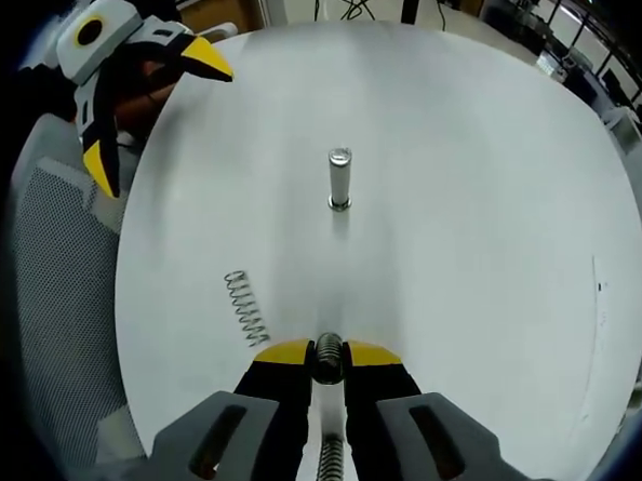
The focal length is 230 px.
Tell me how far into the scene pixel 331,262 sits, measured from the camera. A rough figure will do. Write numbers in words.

Sixteen centimetres

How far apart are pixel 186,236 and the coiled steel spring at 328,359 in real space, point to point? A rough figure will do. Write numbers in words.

Fifteen centimetres

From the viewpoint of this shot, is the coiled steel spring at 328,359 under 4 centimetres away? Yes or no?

No

